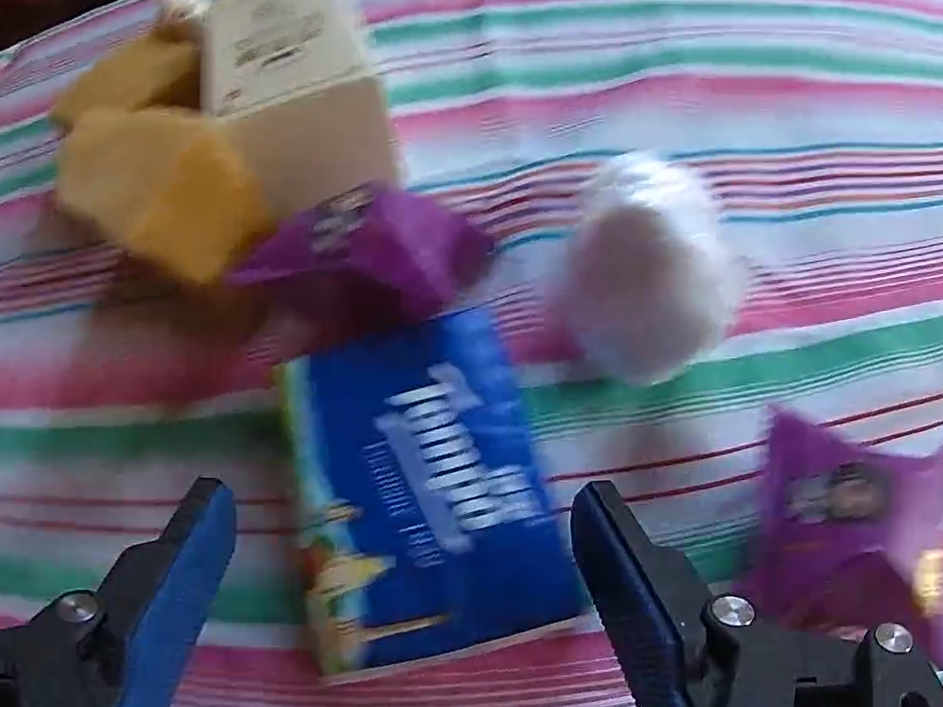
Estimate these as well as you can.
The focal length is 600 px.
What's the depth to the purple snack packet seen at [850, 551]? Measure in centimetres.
8.4 centimetres
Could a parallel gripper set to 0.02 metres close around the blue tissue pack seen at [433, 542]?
no
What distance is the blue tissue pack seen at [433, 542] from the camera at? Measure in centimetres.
11.4 centimetres
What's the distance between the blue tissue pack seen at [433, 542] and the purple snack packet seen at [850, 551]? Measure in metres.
0.085 metres
